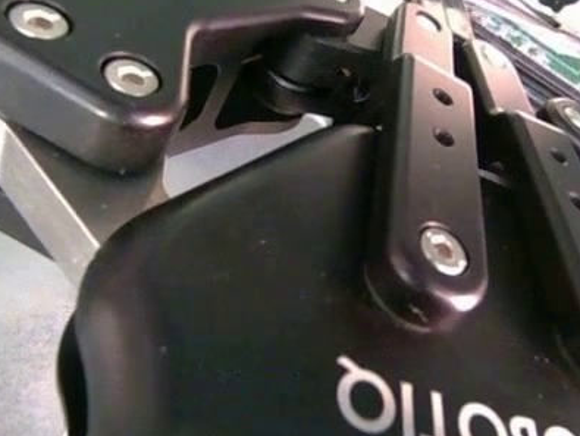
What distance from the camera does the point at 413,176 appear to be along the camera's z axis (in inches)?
3.37

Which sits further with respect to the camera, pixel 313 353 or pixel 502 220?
pixel 502 220

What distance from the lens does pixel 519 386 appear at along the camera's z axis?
75 millimetres

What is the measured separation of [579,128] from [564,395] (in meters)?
0.070

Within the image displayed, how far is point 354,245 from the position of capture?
8.1 centimetres

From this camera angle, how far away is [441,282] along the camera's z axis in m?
0.074

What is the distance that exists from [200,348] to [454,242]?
1.49 inches

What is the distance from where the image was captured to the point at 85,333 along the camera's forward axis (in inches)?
2.63

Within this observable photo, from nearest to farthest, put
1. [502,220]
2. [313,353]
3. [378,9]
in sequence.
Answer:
[313,353] → [502,220] → [378,9]

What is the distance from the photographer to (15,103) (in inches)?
3.36

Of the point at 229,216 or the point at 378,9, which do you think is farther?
the point at 378,9

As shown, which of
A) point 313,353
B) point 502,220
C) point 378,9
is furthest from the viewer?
point 378,9

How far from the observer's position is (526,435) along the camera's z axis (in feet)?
0.233

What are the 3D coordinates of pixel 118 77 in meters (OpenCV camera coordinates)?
(-0.024, -0.020, 0.084)

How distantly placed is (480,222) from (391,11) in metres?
0.080

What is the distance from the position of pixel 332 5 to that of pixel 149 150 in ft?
0.187

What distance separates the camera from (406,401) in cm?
6.9

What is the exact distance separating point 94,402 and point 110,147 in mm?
36

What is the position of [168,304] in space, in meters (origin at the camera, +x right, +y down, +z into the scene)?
(-0.013, 0.009, 0.065)

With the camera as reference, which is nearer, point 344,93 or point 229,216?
point 229,216

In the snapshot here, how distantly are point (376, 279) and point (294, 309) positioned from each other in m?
0.012

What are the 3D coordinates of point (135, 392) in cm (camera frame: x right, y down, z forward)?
(-1.5, 1.7, 6.1)

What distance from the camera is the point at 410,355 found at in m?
0.073
